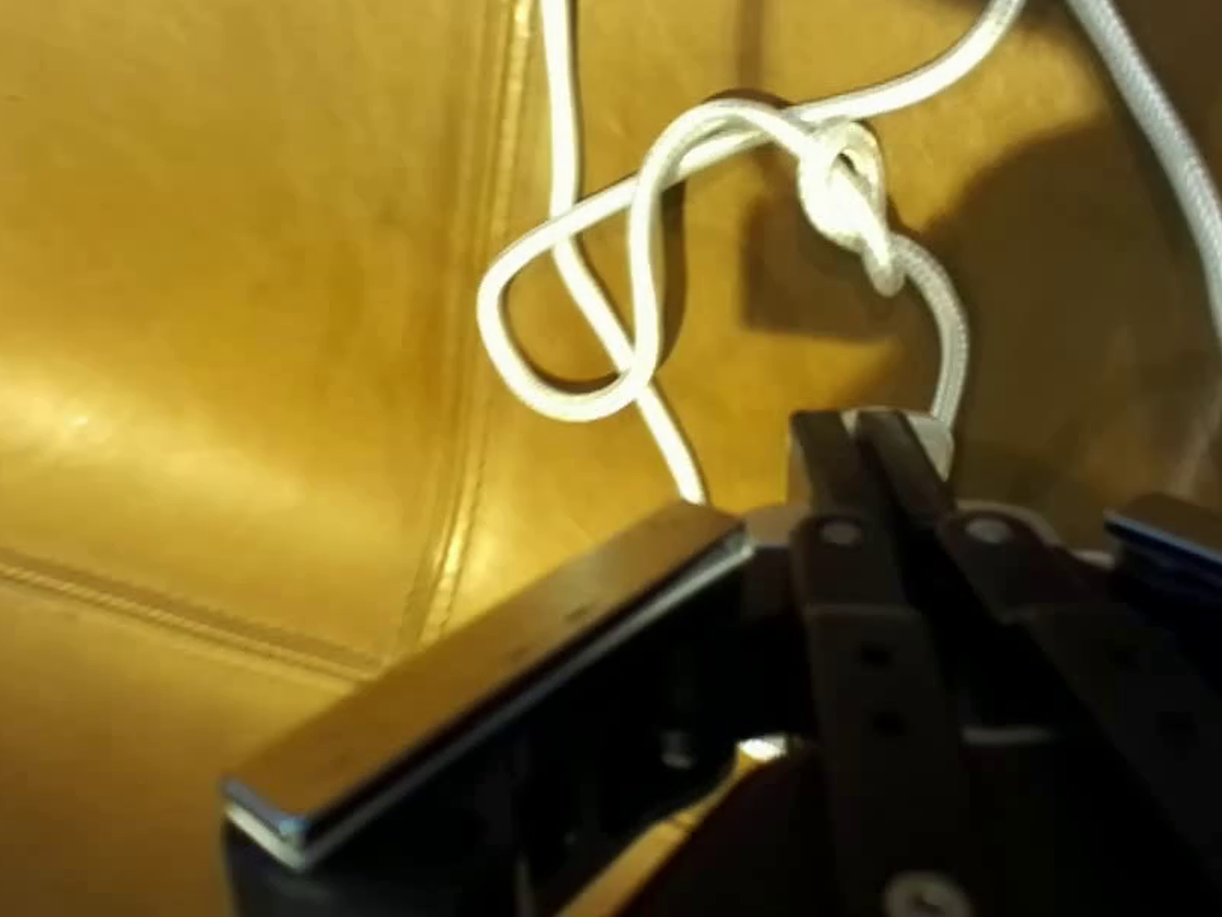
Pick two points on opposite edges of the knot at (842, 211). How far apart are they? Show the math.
Physical size ≈ 1.7 cm
Edges: (807, 218), (886, 204)
Apparent size = √((886 - 807)² + (218 - 204)²) = 80 px
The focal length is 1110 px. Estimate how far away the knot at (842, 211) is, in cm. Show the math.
Distance = focal length × physical size / apparent size = 1110 × 1.7 / 80 = 23.6 cm
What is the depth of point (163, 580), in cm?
33.3
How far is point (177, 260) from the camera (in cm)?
30.9
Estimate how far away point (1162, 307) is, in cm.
24.2
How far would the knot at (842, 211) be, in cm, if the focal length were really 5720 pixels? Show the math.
Distance = focal length × physical size / apparent size = 5720 × 1.7 / 80 = 121.5 cm
